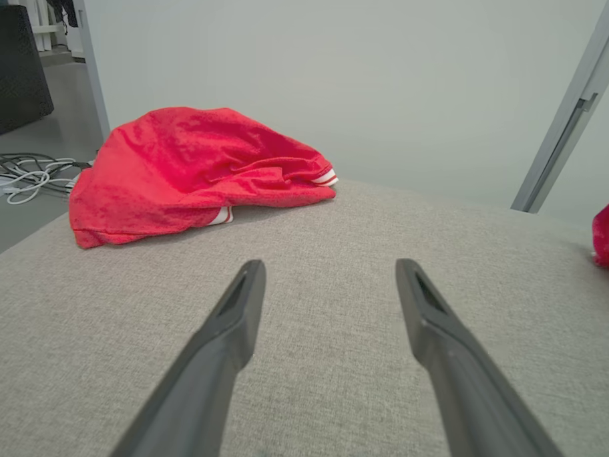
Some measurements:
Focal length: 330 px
From the camera, how far is the spot at pixel (475, 238), in cm? Tell me briefly.
Answer: 33.1 cm from the camera.
Estimate depth: the spot at pixel (538, 15). I need it in cm. Answer in a sentence.
Answer: The spot at pixel (538, 15) sits about 52.6 cm away.
Depth reading at the spot at pixel (101, 435), in cm? Tell me briefly.
Answer: Around 16.7 cm.
